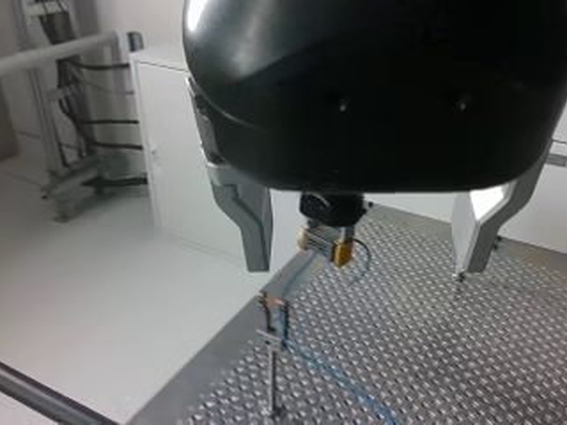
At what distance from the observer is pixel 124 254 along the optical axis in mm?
2059

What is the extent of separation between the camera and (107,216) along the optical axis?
2296mm

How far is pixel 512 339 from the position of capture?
703 mm

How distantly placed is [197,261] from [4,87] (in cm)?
138.7

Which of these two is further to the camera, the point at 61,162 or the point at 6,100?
the point at 6,100

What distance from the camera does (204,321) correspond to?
1738mm

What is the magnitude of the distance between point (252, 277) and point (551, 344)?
132.7 centimetres

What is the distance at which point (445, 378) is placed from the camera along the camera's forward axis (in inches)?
25.44

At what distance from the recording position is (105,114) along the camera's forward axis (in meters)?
2.273

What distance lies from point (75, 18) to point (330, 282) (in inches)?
71.27

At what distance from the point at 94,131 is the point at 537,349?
2.024m

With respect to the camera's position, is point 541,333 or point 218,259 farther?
point 218,259

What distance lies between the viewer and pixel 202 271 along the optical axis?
1962 mm

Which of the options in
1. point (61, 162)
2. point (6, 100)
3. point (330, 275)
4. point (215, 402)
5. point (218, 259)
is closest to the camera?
point (215, 402)

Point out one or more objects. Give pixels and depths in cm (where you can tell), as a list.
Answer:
- post (271, 353): 56.0 cm
- cable (332, 372)
- connector (333, 241)

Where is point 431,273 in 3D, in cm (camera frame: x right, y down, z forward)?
(23.3, 9.6, 83.2)

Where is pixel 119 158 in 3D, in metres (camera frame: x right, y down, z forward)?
(-0.697, -0.230, 2.370)

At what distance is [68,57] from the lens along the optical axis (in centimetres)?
208.6
